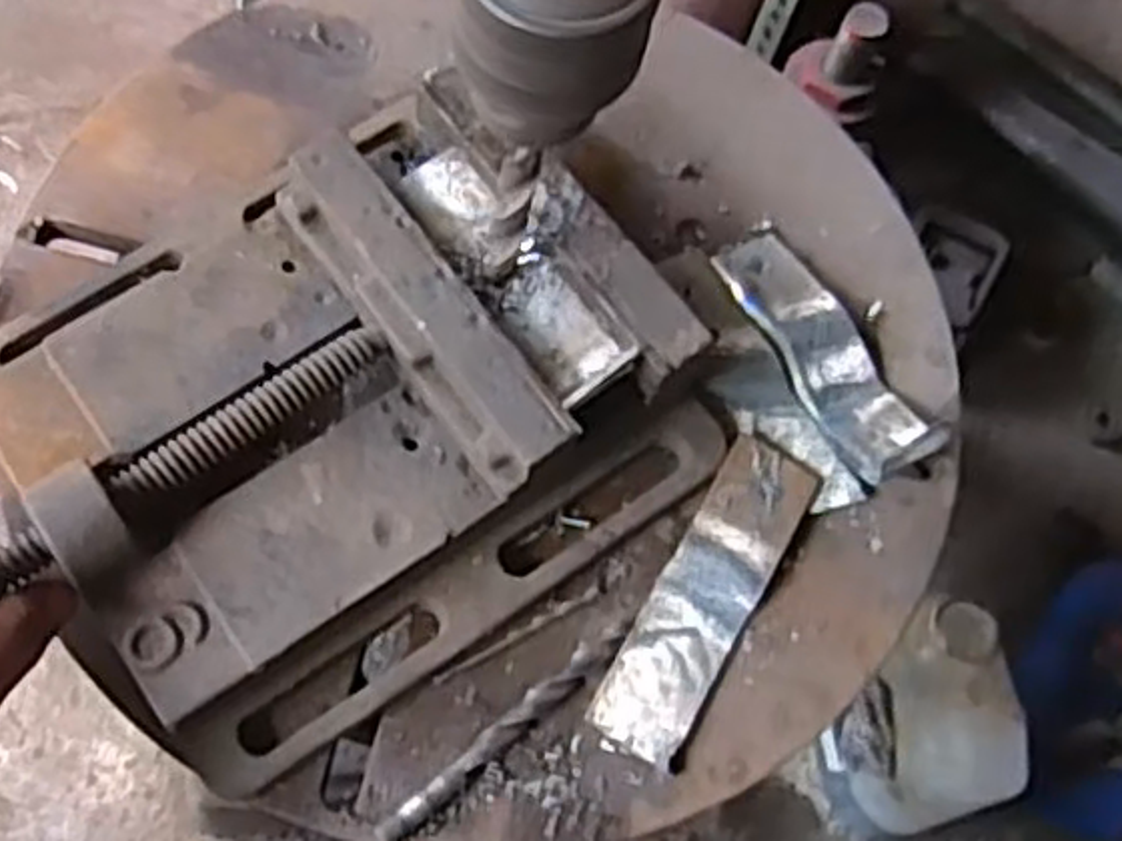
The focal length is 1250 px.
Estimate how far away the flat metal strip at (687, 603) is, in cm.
47.2
